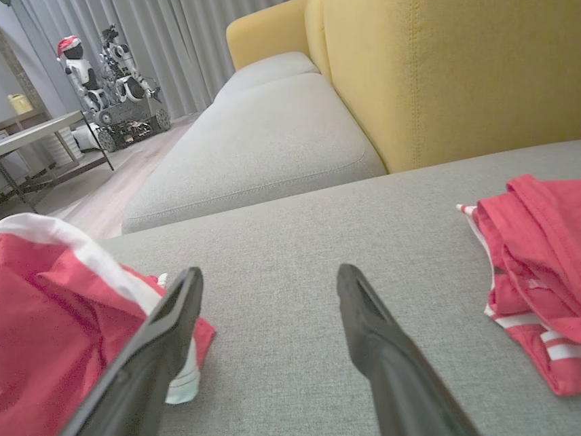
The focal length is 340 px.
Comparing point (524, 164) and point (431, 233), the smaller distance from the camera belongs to point (431, 233).
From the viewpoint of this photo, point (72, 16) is 3.33 meters away.
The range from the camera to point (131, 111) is 3.25 meters.
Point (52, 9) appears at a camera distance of 3.29 meters.
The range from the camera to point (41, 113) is 2.85 meters.
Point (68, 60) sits 3.23 meters from the camera.
